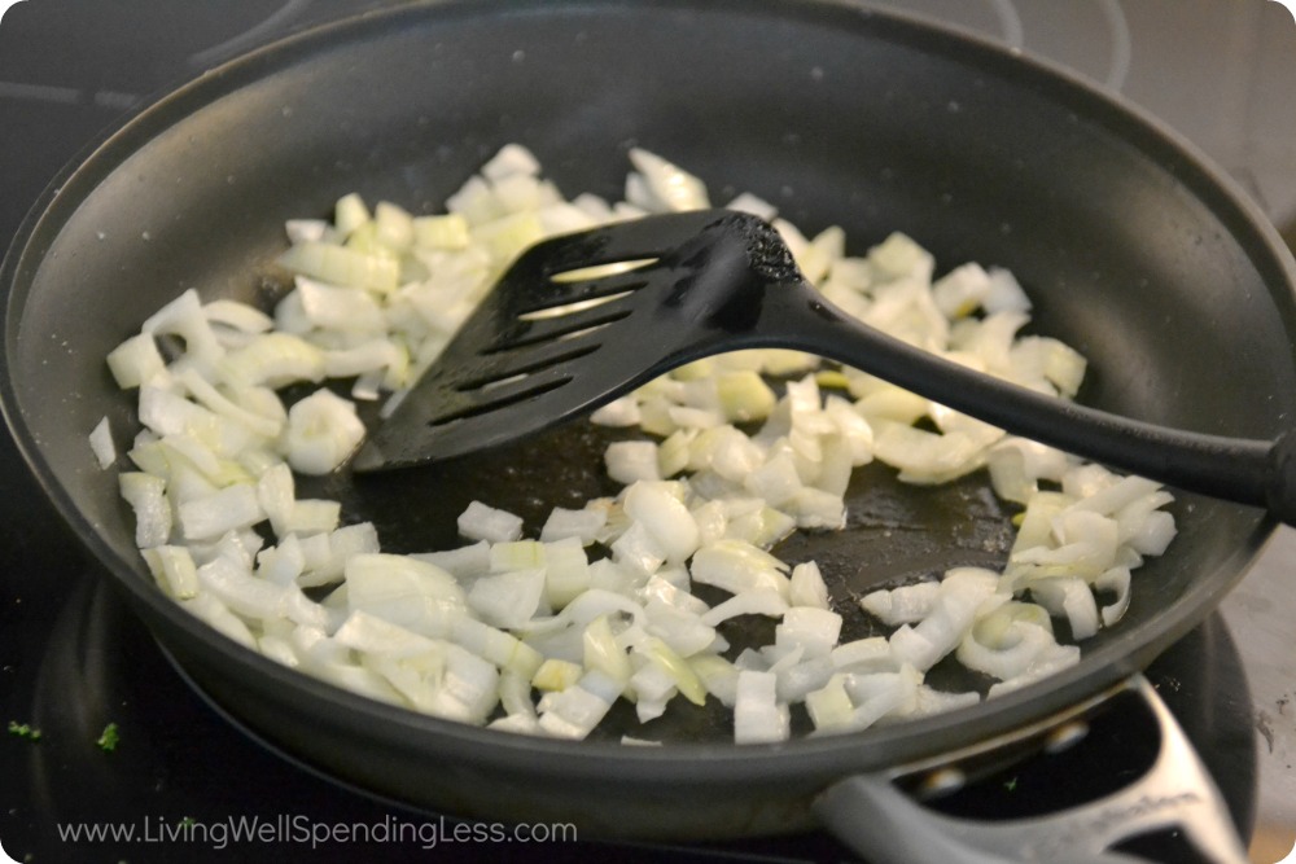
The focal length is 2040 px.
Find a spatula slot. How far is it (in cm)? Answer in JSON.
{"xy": [557, 328], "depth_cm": 41.1}
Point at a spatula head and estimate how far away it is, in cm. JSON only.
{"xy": [582, 330], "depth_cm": 41.0}
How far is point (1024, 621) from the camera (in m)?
0.39
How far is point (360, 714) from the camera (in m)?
0.32
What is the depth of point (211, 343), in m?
0.43
